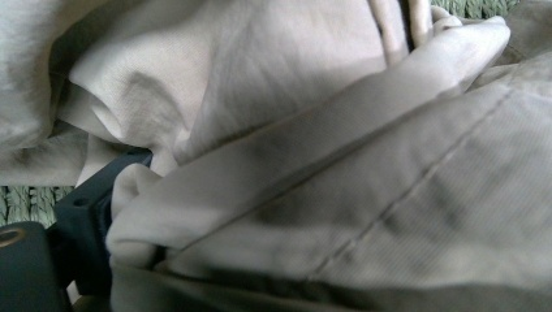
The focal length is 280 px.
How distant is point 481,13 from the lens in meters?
0.145

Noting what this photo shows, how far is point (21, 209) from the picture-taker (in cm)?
10.1

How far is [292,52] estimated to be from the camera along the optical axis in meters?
0.075

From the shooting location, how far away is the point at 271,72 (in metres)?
0.075

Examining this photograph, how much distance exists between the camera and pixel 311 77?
7.5cm

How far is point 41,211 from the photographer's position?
10.0 centimetres
